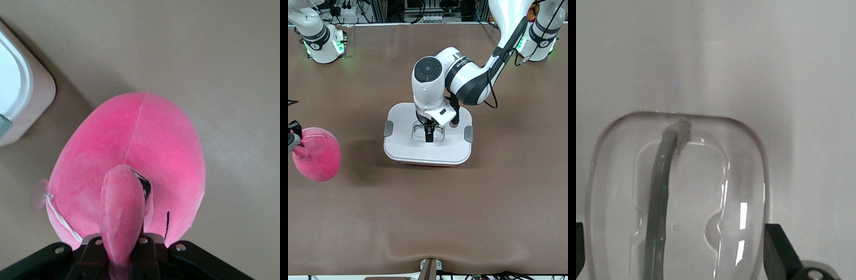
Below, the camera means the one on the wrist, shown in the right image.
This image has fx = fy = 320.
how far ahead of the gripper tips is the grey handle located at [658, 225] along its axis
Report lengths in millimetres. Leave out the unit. 5
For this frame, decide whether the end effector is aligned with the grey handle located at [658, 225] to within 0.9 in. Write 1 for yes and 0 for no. 1
